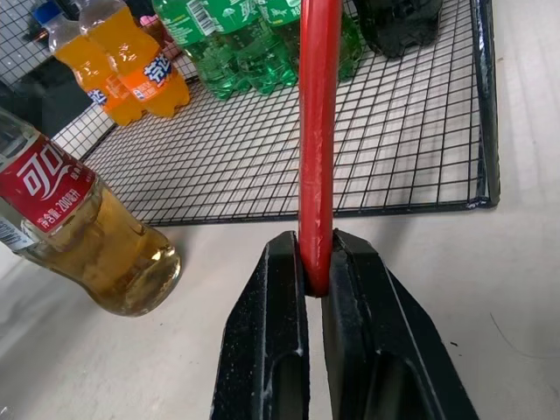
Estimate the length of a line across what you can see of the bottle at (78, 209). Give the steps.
True size: about 5.4 cm
Edges: (38, 264), (101, 179)
Size in the image = sqrt((101 - 38)^2 + (264 - 179)^2) = 106 px
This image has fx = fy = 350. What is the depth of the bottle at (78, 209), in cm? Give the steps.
Distance from the camera = focal length * true size / size in the image = 350 * 5.4 / 106 = 17.8 cm
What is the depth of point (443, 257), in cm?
14.8
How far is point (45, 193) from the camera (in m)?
0.163
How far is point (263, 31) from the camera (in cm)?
28.4
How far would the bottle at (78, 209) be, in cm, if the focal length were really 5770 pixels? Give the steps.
Distance from the camera = focal length * true size / size in the image = 5770 * 5.4 / 106 = 293.9 cm
